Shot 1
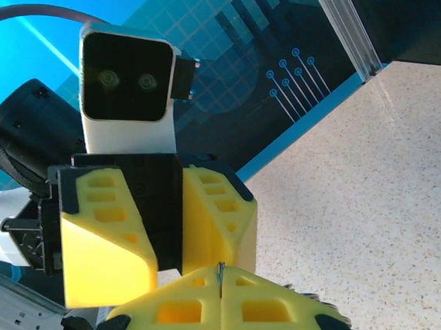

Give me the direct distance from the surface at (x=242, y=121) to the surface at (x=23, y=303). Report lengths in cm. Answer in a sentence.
I get 54.1 centimeters.
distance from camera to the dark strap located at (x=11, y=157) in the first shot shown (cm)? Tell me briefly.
20.3 centimeters.
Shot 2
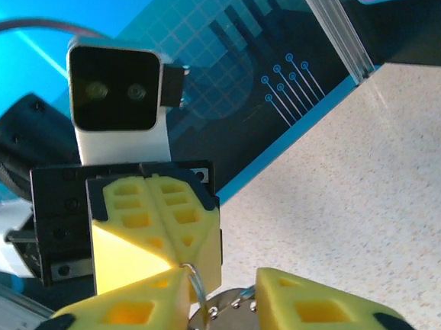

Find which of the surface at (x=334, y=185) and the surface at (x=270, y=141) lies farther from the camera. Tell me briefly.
The surface at (x=270, y=141).
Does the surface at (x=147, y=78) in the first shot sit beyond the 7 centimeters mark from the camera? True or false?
True
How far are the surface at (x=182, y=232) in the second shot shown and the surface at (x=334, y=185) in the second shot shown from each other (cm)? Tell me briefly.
roughly 44.1 centimeters
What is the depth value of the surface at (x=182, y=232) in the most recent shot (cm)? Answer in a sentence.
It's roughly 10.9 centimeters from the lens.
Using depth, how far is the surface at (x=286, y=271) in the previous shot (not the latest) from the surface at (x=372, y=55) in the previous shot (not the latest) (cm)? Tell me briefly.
Around 53.1 centimeters, point to point.
